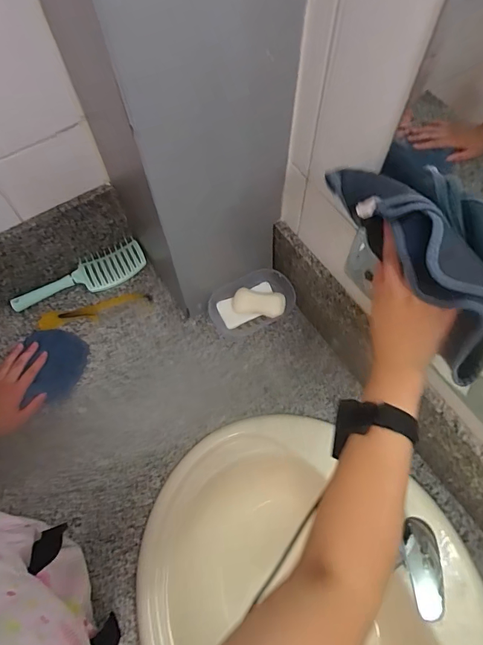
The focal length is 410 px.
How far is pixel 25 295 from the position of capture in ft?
2.467

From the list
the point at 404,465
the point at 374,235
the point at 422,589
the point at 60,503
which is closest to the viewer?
the point at 404,465

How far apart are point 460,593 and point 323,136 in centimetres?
62.7

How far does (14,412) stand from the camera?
2.213ft

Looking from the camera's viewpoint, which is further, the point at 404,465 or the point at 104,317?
the point at 104,317

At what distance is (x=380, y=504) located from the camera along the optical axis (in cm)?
36.0

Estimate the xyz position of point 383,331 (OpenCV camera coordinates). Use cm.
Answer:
(15.2, 0.9, 44.2)

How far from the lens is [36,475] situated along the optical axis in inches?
25.26

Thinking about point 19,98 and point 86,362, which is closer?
point 19,98

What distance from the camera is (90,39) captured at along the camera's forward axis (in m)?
0.493

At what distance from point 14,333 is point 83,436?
235 mm

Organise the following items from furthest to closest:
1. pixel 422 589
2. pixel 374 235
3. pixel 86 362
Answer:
pixel 86 362, pixel 422 589, pixel 374 235

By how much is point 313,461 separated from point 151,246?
507 mm

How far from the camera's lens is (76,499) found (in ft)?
2.062

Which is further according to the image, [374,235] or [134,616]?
[134,616]

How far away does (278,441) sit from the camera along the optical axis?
0.652m

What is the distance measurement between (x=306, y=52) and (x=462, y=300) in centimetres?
30.7

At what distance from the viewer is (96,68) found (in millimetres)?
531

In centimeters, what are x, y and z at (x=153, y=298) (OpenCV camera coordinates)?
(-16.3, -4.4, 76.7)

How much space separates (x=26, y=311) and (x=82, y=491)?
1.106ft

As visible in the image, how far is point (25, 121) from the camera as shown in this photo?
552 mm

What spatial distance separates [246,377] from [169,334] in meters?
0.158

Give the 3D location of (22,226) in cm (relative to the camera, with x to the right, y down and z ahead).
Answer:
(-34.8, -15.2, 66.0)
